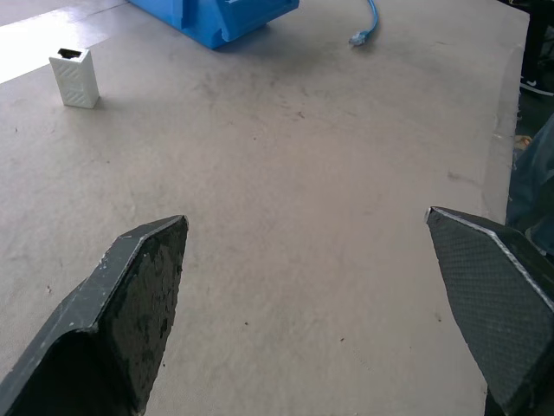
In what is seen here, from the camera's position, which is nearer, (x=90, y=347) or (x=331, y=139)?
(x=90, y=347)

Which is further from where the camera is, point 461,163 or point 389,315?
point 461,163

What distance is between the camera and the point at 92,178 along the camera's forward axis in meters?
0.200

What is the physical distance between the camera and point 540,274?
0.062m

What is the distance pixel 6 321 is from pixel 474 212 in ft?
0.922

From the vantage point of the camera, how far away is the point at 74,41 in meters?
0.281

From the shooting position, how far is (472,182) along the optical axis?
0.262 metres

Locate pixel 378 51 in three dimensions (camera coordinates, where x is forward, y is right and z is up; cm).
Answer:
(35.7, 10.7, 16.6)

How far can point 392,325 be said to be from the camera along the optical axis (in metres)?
0.179

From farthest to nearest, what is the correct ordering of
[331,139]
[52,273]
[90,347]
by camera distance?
[331,139], [52,273], [90,347]

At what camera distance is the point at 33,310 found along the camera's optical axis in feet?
0.496

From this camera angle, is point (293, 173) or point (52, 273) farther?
point (293, 173)

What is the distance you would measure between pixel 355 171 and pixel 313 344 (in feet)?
0.423

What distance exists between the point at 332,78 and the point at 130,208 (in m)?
0.213

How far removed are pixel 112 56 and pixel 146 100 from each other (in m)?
0.067

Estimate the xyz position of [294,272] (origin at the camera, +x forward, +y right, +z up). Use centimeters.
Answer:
(18.7, 1.0, -3.5)

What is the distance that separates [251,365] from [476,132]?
28.2 centimetres

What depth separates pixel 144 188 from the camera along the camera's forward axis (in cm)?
20.3

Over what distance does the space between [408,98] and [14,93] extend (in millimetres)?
316

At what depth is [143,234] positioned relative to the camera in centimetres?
7.8

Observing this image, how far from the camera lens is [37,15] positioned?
0.961 feet

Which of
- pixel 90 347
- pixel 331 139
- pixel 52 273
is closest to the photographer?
pixel 90 347

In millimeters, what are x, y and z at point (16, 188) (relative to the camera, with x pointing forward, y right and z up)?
(189, -147, 11)
